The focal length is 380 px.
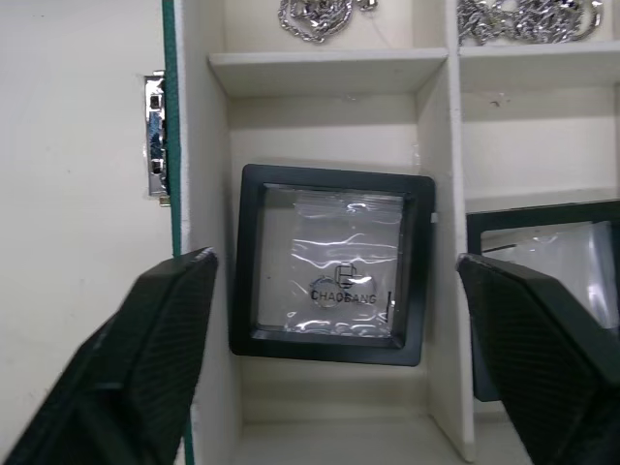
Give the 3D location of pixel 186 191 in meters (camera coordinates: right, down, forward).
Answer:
(-0.032, -0.010, 0.097)

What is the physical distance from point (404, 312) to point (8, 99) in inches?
7.30

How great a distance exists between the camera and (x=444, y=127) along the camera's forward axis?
0.123 metres

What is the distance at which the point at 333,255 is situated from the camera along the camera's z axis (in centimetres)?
14.4

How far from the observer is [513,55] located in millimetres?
116

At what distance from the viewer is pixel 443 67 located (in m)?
0.121

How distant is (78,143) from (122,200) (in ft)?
0.099

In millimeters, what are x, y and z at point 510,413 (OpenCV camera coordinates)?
(42, 38, 78)

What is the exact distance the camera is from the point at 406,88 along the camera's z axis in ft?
0.468

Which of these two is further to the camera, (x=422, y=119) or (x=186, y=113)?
(x=422, y=119)

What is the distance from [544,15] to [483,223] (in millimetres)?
86

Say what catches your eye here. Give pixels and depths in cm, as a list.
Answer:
- black display case (331,264): 14.4 cm

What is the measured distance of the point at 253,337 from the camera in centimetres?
13.6

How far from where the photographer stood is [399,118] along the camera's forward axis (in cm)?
14.8

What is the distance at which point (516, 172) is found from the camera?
0.492 feet

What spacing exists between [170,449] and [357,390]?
0.096 m

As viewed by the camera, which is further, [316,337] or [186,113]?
[316,337]
